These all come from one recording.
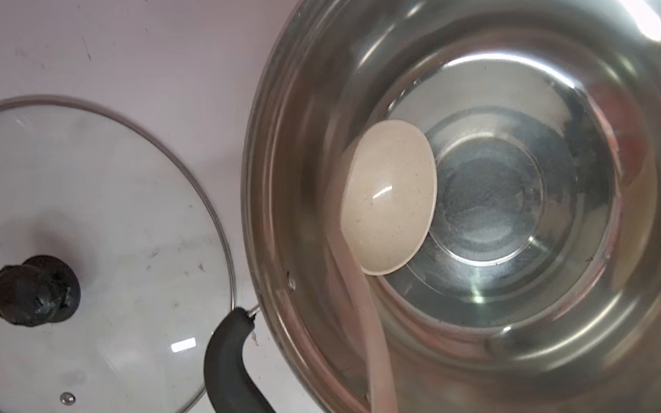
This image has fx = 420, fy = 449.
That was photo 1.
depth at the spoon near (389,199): 26.4 cm
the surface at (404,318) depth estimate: 29.7 cm
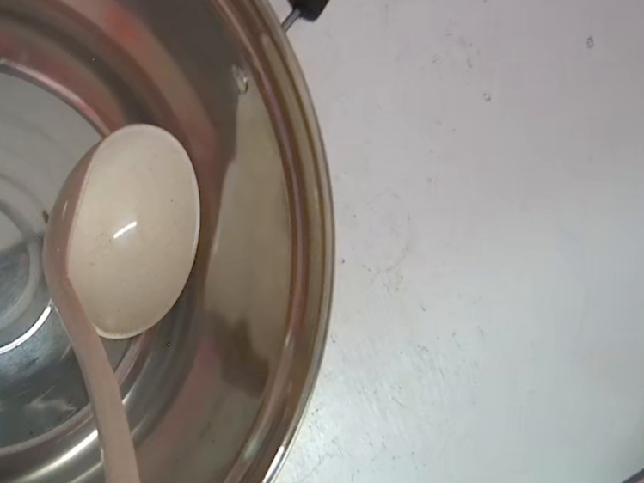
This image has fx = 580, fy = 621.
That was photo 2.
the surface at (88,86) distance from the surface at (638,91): 34.2 cm
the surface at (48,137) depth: 26.8 cm
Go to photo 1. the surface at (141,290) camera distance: 33.8 cm
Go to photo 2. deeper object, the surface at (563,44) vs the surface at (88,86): the surface at (563,44)
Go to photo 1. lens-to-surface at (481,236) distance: 29.2 cm
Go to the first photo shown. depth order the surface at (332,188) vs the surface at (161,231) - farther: the surface at (161,231)
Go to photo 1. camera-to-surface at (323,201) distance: 25.1 cm
